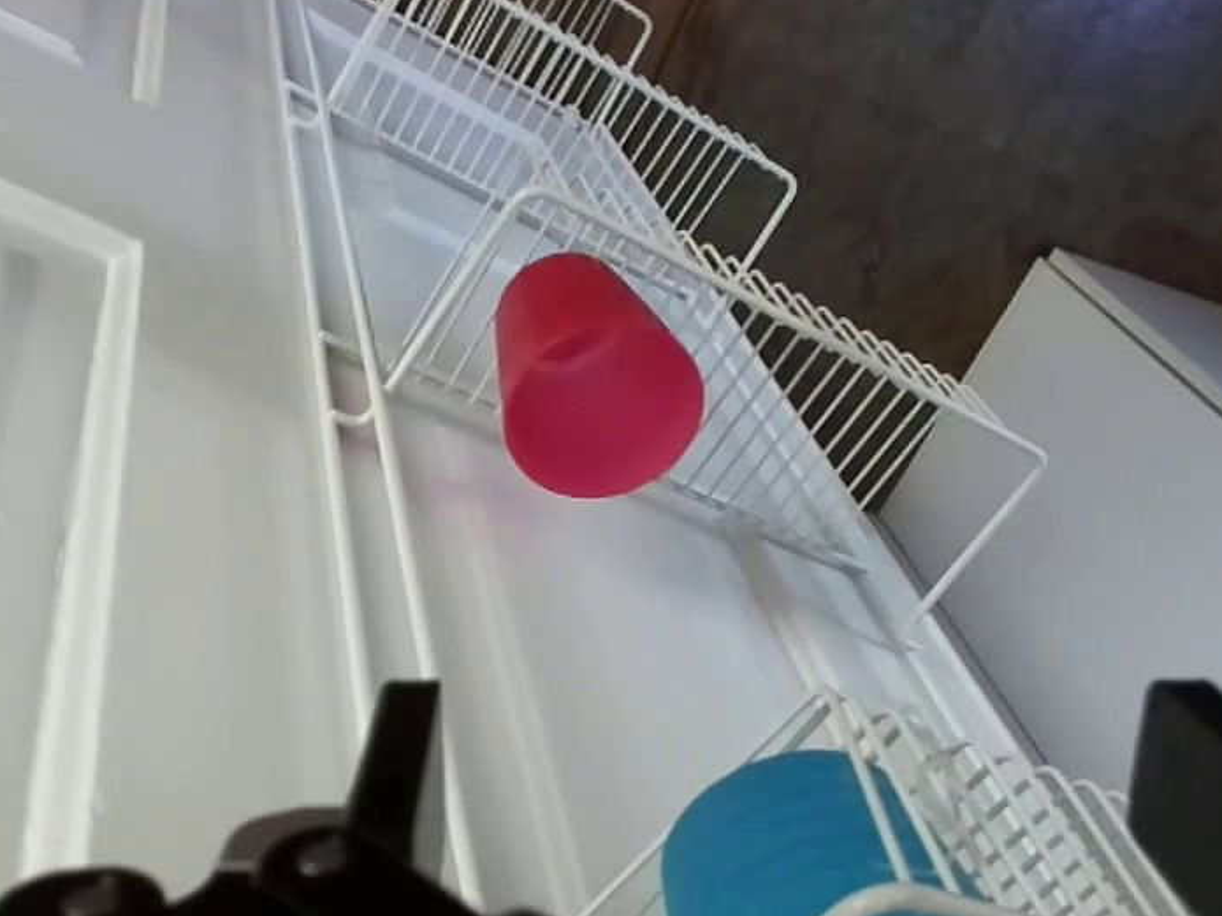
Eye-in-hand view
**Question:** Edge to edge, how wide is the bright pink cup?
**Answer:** Somewhere near 2.9 inches.

